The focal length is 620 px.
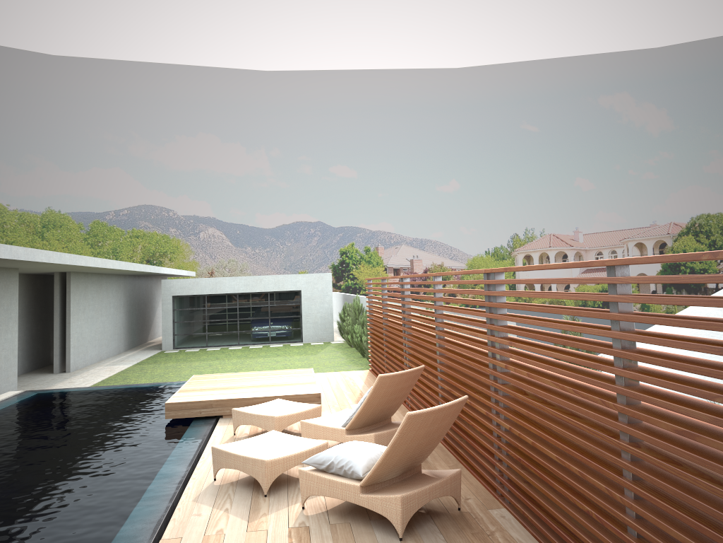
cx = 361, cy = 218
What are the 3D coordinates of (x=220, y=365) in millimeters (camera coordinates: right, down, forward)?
(-4264, 4417, 18886)

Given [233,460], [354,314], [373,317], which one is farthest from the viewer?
[354,314]

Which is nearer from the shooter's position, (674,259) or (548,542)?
(674,259)

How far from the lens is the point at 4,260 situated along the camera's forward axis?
11.6 metres

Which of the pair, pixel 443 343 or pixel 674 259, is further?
pixel 443 343

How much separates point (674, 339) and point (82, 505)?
4.67 metres

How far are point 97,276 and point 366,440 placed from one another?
1815 cm

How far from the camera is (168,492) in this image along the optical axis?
5236 mm

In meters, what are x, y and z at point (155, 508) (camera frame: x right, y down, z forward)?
(-1.60, 2.25, 4.85)

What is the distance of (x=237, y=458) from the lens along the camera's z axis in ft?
17.2

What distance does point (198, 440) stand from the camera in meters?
6.97

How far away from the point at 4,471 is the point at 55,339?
44.9 feet

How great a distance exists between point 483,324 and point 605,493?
5.92 ft

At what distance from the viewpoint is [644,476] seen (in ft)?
8.97

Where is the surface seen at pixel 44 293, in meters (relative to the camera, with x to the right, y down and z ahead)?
(-10.43, 2.45, 20.51)

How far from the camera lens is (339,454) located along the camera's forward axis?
461 cm

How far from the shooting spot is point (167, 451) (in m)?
6.57

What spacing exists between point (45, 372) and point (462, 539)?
18.0m

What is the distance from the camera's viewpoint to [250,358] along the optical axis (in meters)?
20.5

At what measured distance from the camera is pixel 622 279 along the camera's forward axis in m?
2.87

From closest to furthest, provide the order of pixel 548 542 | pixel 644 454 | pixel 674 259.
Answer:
pixel 674 259 < pixel 644 454 < pixel 548 542

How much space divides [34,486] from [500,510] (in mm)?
4076

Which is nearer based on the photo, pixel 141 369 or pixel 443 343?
pixel 443 343
